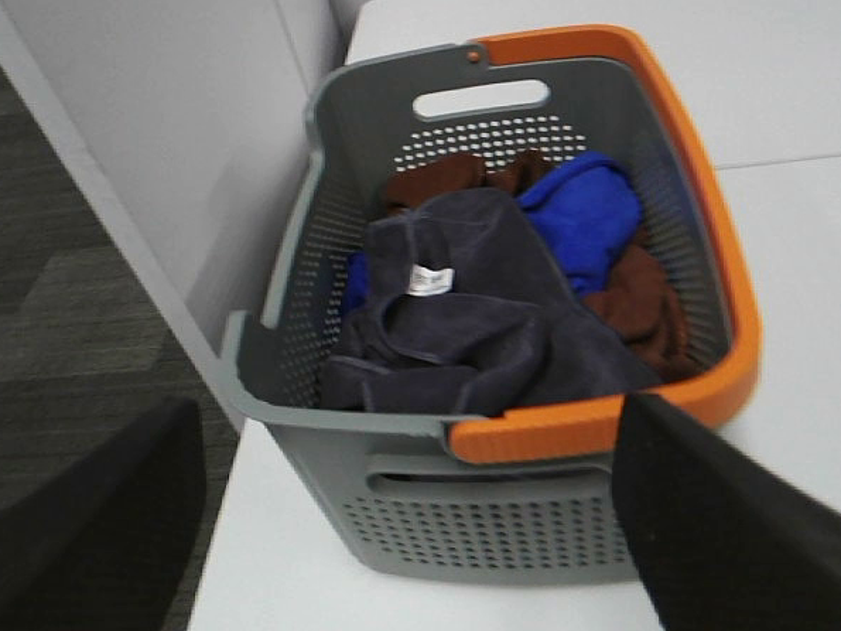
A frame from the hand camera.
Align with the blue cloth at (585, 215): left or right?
right
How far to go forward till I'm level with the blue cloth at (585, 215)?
415 millimetres
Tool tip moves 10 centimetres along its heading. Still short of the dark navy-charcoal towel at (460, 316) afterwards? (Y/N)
Y
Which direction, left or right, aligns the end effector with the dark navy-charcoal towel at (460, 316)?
right
